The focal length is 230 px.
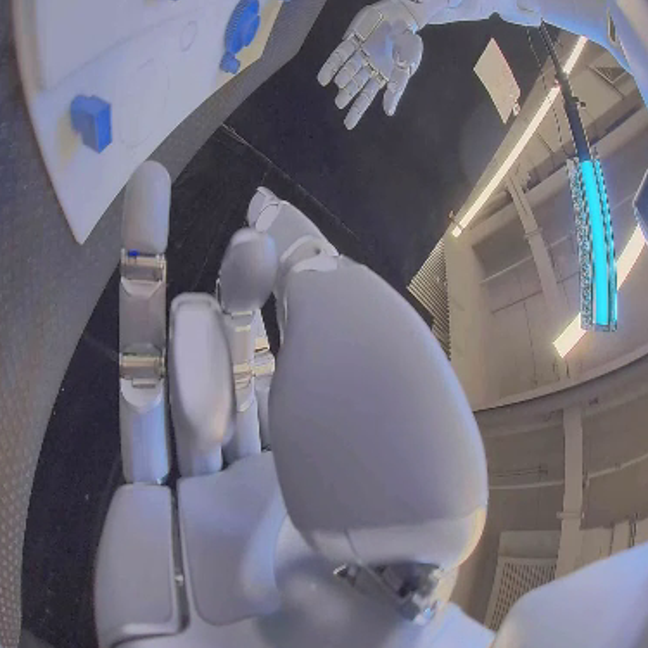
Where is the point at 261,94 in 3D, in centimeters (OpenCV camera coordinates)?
(-24.4, -77.9, 76.8)

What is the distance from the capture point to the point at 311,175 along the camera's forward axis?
994mm

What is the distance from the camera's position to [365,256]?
1.169 meters

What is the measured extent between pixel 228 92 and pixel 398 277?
1.211m

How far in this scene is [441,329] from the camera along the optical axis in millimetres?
1621

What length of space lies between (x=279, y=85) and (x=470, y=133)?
956 mm

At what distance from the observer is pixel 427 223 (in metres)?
1.195

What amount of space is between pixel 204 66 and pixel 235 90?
17.3 cm

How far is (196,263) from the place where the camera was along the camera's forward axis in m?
0.724

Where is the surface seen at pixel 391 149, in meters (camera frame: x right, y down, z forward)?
(0.332, -0.650, 0.956)

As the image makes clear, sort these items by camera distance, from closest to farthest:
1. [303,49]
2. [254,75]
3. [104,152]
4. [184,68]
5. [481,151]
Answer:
[104,152] < [184,68] < [254,75] < [303,49] < [481,151]

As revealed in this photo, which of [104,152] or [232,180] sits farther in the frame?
[232,180]

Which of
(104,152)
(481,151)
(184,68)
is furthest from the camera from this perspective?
(481,151)

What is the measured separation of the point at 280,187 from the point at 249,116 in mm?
299

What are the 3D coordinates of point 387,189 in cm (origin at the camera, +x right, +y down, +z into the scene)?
(32.9, -53.2, 106.7)

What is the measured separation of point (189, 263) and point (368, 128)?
886 mm

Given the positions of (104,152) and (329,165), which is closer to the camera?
(104,152)

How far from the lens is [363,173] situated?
1013 mm

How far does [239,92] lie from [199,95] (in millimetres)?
181

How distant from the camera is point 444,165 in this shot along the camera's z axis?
101.1cm

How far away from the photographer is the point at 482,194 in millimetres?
2038

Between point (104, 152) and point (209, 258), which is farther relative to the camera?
point (209, 258)

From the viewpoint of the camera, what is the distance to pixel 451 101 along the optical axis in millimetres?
820
